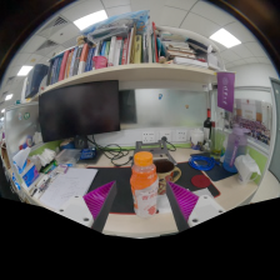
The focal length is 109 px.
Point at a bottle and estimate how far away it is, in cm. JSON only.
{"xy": [145, 185], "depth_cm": 19.3}
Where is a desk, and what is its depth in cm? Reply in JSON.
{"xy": [137, 223], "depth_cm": 23.2}
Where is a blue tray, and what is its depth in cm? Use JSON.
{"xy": [221, 173], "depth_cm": 38.7}
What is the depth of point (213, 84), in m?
0.59
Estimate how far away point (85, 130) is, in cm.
59.8
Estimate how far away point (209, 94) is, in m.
0.64
